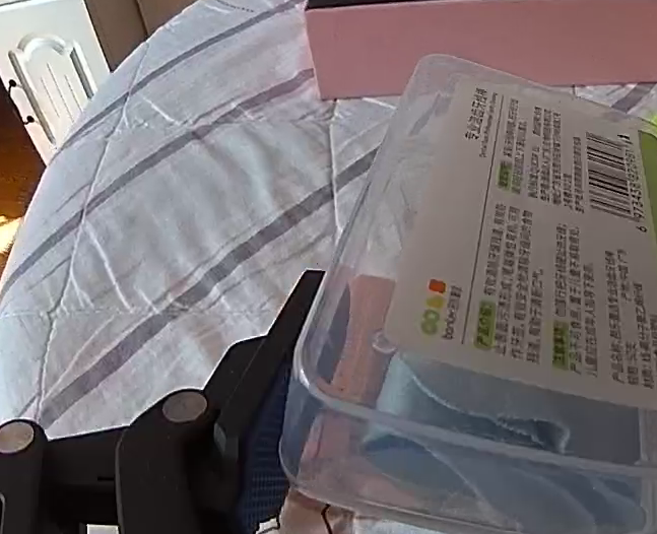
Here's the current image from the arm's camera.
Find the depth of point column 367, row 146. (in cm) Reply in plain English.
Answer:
By my estimate, point column 367, row 146 is 24.5 cm from the camera.
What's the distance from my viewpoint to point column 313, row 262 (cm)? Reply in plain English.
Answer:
The camera's distance to point column 313, row 262 comes out to 21.3 cm.
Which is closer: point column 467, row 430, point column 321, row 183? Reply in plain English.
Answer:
Looking at point column 467, row 430 and point column 321, row 183, what sits nearer the lens is point column 467, row 430.
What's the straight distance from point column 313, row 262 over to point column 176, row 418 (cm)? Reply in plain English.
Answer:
The estimated distance from point column 176, row 418 to point column 313, row 262 is 13.3 cm.
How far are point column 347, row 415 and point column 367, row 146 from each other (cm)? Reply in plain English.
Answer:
Going straight from point column 347, row 415 to point column 367, row 146 covers 18.8 cm.
